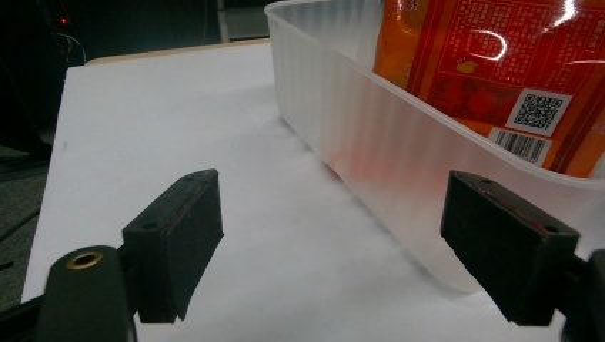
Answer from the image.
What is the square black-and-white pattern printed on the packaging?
A QR code

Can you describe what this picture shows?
A gripper's two dark fingers are held over a white surface, beside a translucent plastic bin holding shiny red and orange packaging.

Depth reading at the translucent tub at (371,134)? Give it in centimeters.
18.1 cm

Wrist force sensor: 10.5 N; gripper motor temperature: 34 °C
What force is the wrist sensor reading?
10.5 N

The barcode at (521,144): less than 12 cm from camera? Answer yes or no.
no

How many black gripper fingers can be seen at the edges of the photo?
There are two gripper fingers.

